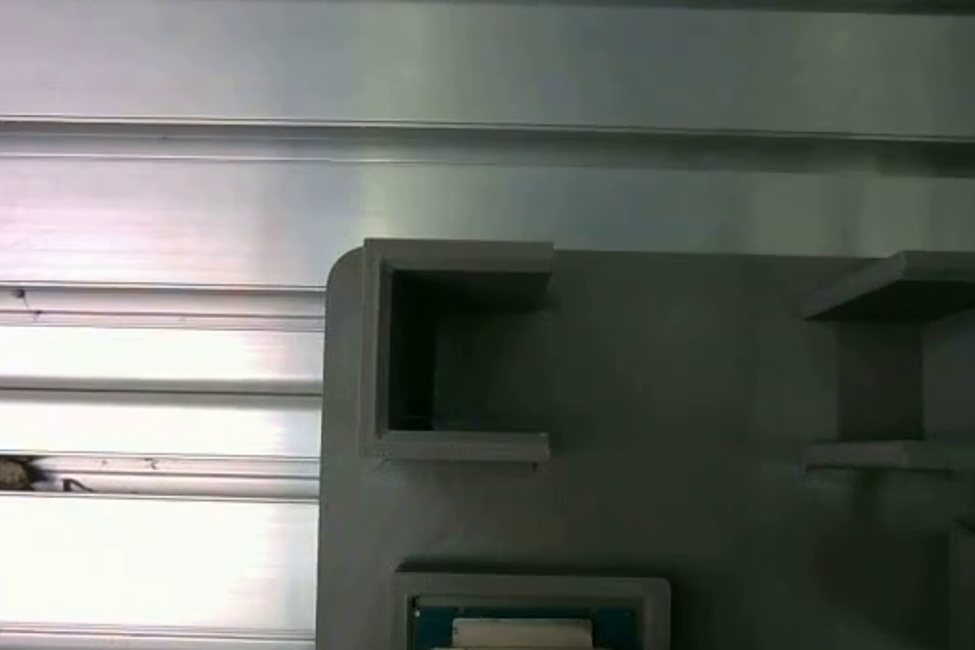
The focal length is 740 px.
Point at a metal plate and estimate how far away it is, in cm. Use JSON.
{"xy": [641, 65], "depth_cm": 17.4}
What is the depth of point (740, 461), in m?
0.16
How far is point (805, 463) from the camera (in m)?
0.16
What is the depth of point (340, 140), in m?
0.17
